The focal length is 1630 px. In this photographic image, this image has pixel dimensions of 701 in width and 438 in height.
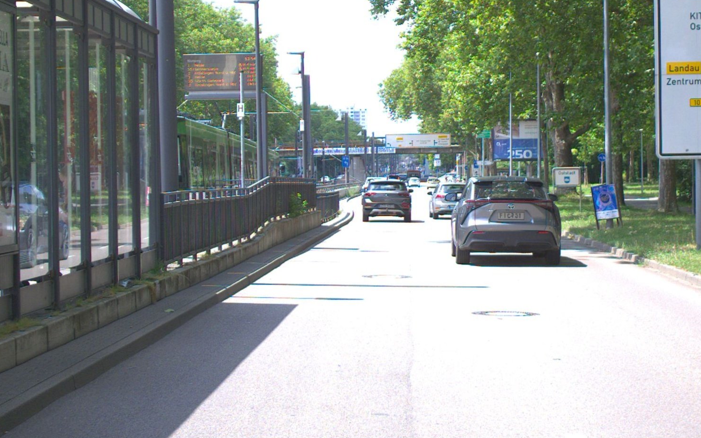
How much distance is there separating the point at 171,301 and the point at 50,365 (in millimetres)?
6145

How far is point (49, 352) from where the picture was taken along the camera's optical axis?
40.0ft

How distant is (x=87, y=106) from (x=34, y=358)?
545 centimetres

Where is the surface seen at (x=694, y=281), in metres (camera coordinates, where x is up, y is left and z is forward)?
(-0.95, -5.23, 24.69)

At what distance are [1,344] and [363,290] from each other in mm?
11190

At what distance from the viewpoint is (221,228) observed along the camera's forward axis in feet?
77.1

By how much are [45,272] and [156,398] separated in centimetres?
233

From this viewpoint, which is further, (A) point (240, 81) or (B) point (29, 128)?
(A) point (240, 81)

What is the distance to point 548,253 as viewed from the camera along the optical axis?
28.2m

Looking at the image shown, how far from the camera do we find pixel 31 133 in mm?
12329

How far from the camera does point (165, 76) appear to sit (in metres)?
19.2

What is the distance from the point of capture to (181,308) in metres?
17.3

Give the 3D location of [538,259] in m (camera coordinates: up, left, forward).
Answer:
(-0.76, -3.54, 30.69)

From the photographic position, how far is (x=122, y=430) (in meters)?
9.65

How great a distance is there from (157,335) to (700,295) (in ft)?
30.8

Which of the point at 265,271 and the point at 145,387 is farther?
the point at 265,271

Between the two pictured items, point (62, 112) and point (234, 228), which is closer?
point (62, 112)

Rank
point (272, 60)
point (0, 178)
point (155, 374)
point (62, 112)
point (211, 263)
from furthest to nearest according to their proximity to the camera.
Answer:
point (272, 60) → point (211, 263) → point (62, 112) → point (155, 374) → point (0, 178)

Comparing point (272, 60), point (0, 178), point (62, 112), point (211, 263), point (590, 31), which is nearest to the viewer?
point (0, 178)

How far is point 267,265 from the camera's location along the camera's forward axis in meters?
25.7

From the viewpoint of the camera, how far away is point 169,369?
41.5 ft

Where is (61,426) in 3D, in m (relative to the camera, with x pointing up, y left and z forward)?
(-1.22, 1.71, 9.68)

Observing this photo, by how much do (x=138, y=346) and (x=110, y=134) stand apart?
12.9ft
